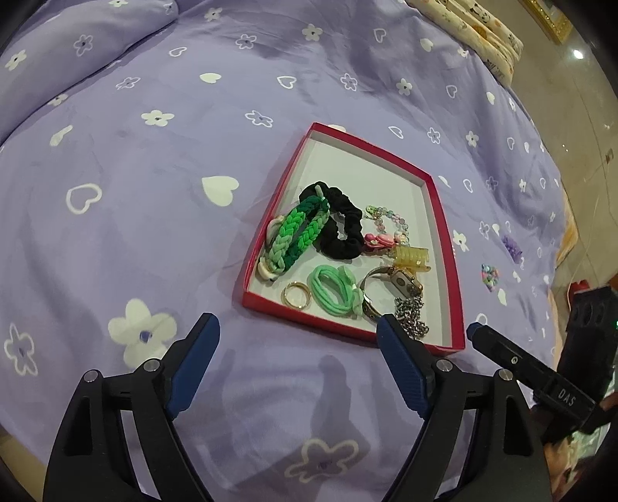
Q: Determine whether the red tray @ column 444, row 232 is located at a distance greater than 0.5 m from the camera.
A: No
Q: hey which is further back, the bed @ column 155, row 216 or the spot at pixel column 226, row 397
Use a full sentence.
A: Between the bed @ column 155, row 216 and the spot at pixel column 226, row 397, the one lying at greater depth is the bed @ column 155, row 216.
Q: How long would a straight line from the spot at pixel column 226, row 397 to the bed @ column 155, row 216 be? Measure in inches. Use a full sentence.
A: The vector from the spot at pixel column 226, row 397 to the bed @ column 155, row 216 has a length of 5.8 in.
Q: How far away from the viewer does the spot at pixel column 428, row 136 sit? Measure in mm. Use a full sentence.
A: The spot at pixel column 428, row 136 lies at roughly 455 mm from the camera.
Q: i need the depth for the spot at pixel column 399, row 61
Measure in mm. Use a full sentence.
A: From where the picture was taken, the spot at pixel column 399, row 61 is about 365 mm away.
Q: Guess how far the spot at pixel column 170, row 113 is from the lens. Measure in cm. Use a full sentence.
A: Seen from the camera, the spot at pixel column 170, row 113 lies at a depth of 23.5 cm.
